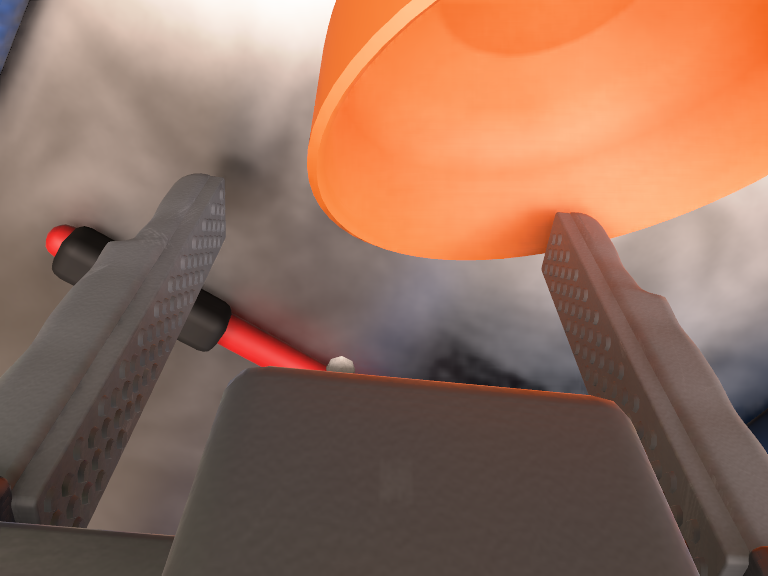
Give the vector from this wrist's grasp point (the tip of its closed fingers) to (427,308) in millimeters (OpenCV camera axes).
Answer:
(12, 22, 34)

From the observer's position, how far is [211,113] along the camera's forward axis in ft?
0.56

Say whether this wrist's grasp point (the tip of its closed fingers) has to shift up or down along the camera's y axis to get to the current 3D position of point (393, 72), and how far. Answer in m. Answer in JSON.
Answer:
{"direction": "up", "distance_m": 0.031}

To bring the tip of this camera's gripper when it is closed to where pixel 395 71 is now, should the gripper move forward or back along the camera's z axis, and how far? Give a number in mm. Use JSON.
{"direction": "back", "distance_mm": 22}

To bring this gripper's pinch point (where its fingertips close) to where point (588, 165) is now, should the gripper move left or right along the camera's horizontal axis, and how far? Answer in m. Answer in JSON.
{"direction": "right", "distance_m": 0.051}

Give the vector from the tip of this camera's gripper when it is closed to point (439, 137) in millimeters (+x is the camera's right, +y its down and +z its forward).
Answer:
(13, -21, -4)

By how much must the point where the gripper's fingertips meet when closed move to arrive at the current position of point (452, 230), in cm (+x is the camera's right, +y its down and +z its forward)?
(1.6, 0.2, -0.3)

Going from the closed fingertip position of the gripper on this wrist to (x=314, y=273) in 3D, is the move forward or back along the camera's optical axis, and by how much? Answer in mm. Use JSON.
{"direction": "forward", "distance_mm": 28}

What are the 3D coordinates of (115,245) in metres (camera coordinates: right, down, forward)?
(-0.051, -0.008, 0.127)

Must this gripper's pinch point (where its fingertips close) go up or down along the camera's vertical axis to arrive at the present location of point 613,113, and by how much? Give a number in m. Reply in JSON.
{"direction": "up", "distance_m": 0.028}

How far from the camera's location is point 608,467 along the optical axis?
0.148 feet

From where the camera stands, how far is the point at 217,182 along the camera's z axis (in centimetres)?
15.8

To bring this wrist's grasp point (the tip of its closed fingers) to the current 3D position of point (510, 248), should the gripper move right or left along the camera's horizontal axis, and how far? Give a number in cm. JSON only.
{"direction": "right", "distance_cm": 3.1}

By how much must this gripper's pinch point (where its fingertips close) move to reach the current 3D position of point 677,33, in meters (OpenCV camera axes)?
(0.065, -0.042, -0.017)

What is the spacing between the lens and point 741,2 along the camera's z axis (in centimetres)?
14.0

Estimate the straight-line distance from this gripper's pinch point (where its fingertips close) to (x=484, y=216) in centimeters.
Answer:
2.5

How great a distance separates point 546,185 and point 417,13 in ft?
0.32

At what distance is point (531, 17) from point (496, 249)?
5.5 centimetres

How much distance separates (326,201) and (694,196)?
0.09 metres

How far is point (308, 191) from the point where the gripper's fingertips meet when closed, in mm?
29
